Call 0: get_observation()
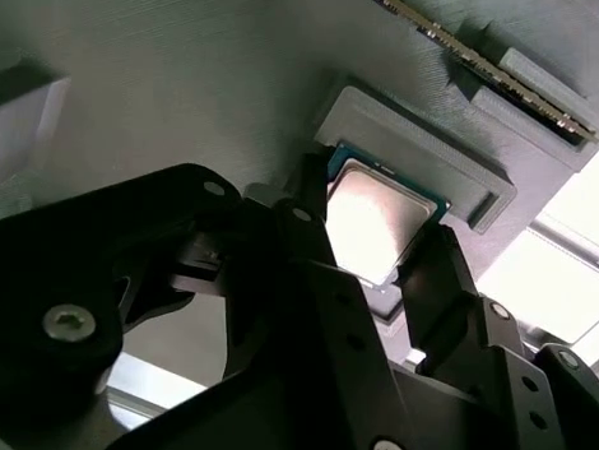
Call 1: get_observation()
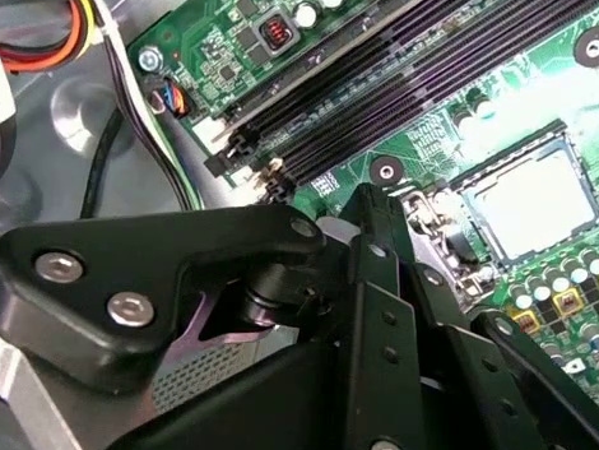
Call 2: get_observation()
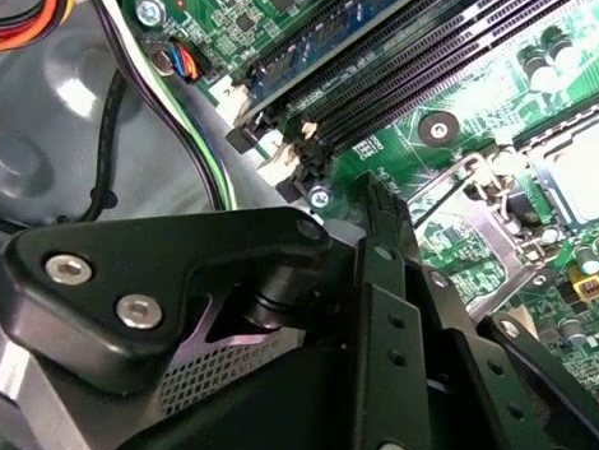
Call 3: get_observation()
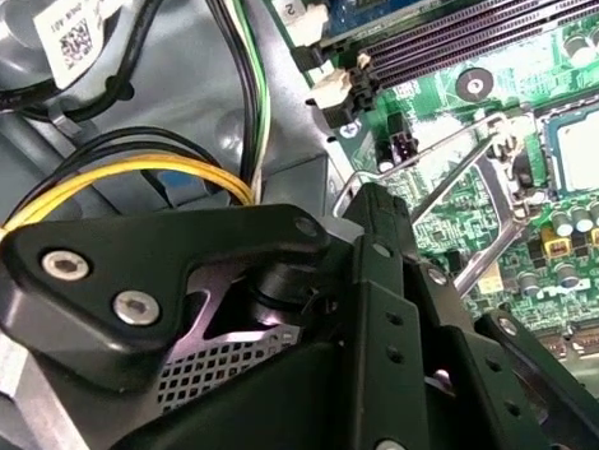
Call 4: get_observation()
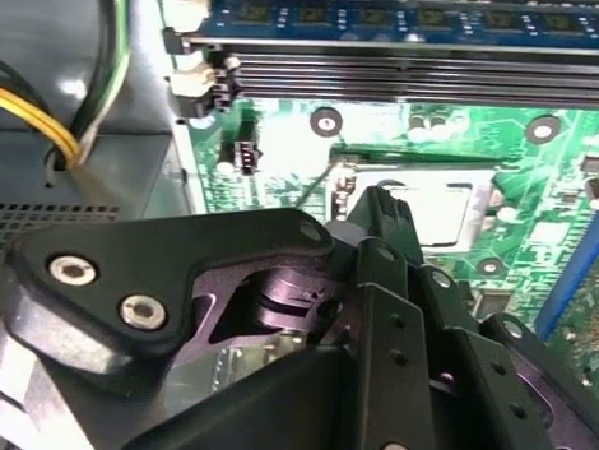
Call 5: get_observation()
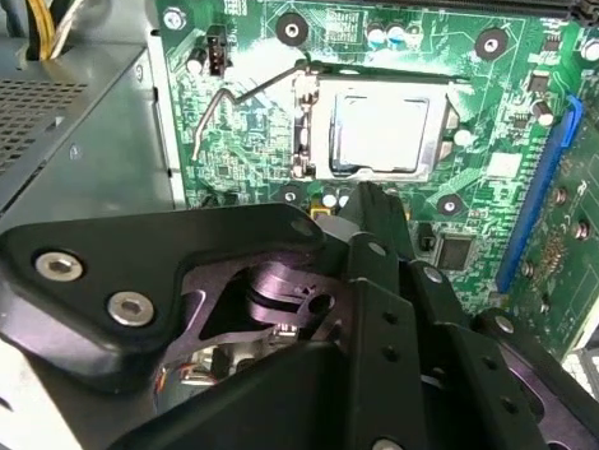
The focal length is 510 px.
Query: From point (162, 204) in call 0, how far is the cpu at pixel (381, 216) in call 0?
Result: 3 in
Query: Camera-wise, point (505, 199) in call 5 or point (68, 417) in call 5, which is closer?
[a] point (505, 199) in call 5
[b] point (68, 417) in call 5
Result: b
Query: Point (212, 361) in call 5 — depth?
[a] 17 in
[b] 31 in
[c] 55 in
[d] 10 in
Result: d
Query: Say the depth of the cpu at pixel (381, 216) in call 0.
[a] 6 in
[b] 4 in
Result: a
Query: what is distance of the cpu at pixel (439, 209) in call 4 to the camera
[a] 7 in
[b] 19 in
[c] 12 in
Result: a
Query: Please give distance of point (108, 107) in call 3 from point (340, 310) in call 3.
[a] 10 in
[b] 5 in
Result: b
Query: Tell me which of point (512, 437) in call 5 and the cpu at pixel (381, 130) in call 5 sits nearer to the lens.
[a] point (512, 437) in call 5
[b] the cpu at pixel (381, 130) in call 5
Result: a
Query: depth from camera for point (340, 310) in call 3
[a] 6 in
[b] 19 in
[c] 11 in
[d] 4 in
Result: d
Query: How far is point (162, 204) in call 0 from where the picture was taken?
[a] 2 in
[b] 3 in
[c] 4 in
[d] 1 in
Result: c
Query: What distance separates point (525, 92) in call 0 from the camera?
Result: 4 in
